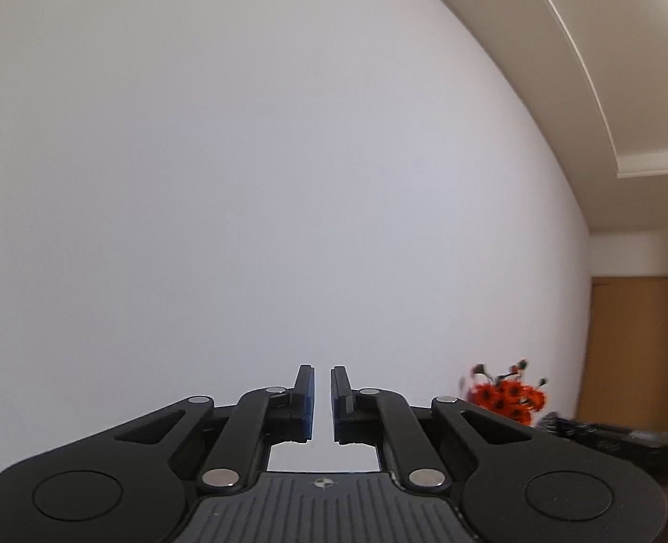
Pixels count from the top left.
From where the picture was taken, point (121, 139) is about 37.4cm away.
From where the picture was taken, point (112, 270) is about 37.6cm away.
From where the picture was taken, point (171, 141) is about 42.0cm away.
